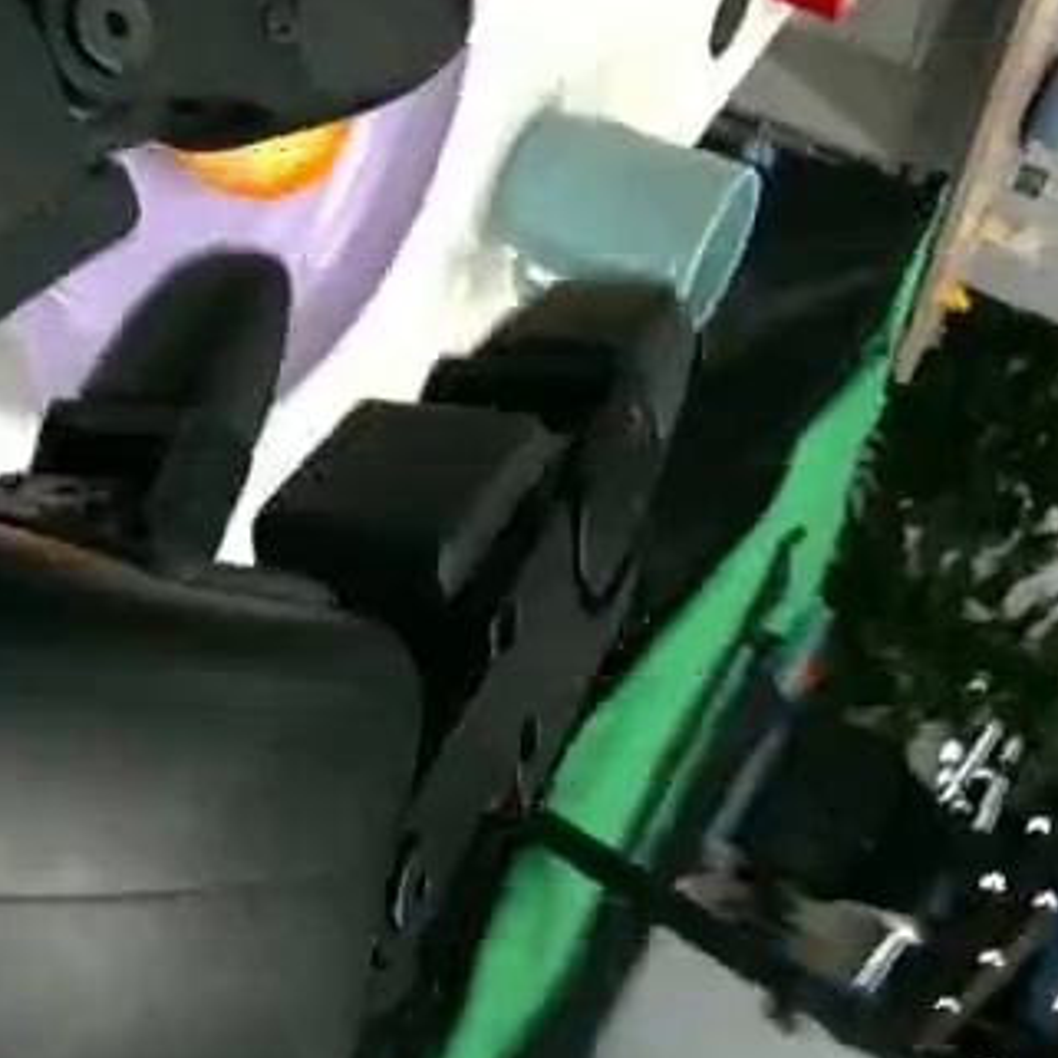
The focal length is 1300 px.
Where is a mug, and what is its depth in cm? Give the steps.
Position in the image: (621, 212)
Edge pixels: (499, 180), (740, 259)
Span in the image = √((740 − 499)² + (259 − 180)²) = 254 px
Physical span ≈ 11.6 cm
Depth = focal length × physical span / span in the image = 1300 × 11.6 / 254 = 59.4 cm
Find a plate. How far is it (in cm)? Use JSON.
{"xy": [390, 146], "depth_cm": 42.9}
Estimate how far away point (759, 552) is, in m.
1.101
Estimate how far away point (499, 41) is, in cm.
50.7
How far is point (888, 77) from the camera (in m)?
2.342
